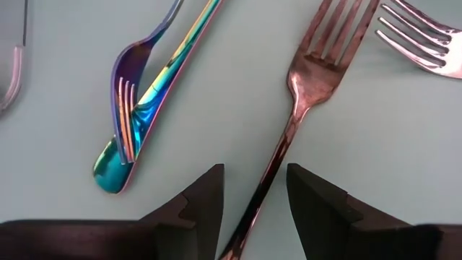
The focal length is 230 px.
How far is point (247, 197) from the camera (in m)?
0.105
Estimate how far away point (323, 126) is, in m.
0.106
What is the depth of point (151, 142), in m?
0.110
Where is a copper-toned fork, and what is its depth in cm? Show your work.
Position in the image: (437, 55)
Edge pixels: (411, 60), (433, 19)
Size in pixels = sqrt((433 - 411)**2 + (60 - 19)**2) = 47 px
True size ~ 2.2 cm
Distance from the camera = focal length * true size / size in pixels = 230 * 2.2 / 47 = 10.8 cm
